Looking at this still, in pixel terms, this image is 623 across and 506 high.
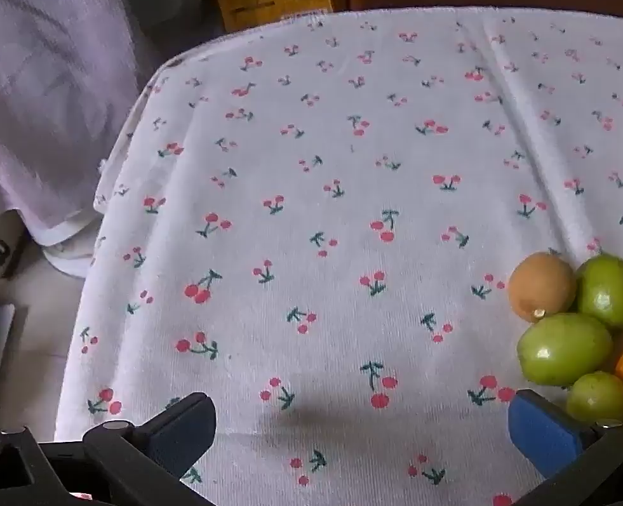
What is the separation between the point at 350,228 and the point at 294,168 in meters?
0.05

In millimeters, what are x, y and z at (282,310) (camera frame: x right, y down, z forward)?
(-12, 23, 195)

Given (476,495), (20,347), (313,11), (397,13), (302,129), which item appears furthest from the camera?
(20,347)

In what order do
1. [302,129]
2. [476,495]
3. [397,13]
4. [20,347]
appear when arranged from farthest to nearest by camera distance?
[20,347]
[397,13]
[302,129]
[476,495]

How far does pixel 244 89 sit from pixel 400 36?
12.1 centimetres

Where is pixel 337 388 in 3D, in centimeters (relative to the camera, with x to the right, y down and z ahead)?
(0.9, 5.0, 16.9)

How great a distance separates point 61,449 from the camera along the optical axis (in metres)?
0.09

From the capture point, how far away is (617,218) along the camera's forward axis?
0.650 feet

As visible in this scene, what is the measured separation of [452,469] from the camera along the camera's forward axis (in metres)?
0.14

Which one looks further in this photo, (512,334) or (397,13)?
(397,13)

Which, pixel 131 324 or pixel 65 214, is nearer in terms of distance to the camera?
pixel 131 324

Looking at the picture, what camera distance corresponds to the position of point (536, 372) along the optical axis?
0.15 m

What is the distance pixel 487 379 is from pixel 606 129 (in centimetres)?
18.3

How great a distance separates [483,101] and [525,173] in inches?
2.57

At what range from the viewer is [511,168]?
22.6 cm

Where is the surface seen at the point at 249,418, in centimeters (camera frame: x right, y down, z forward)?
(-2.4, 6.1, 16.7)

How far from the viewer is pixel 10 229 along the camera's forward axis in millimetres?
709

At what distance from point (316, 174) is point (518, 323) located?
12.5cm

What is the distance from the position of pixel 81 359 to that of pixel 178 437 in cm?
10.3

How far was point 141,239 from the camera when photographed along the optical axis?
0.23 metres

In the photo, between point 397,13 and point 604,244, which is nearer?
point 604,244

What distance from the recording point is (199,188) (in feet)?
0.81

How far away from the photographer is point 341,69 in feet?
0.99
